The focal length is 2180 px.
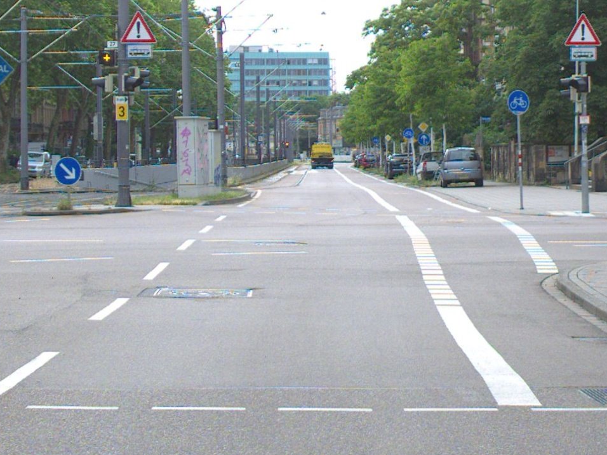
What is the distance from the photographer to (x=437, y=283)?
80.1 ft

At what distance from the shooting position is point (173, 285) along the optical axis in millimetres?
23492

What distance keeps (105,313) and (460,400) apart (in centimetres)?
717

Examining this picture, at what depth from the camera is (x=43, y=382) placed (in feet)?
45.9

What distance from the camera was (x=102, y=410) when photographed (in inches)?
485

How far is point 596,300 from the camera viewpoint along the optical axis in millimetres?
22041

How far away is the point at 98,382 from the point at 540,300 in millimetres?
9061

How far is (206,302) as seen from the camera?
70.7ft

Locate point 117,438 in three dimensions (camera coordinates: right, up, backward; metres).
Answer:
(-0.94, -1.06, -11.03)

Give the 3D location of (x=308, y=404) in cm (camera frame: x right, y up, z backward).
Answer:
(3, -103, -1273)

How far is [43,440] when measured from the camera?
36.0ft

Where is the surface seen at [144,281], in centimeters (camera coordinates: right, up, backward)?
(-177, -60, -2434)

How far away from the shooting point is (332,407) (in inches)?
491

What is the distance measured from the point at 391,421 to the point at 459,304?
983 centimetres

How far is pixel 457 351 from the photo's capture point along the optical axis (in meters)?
16.5
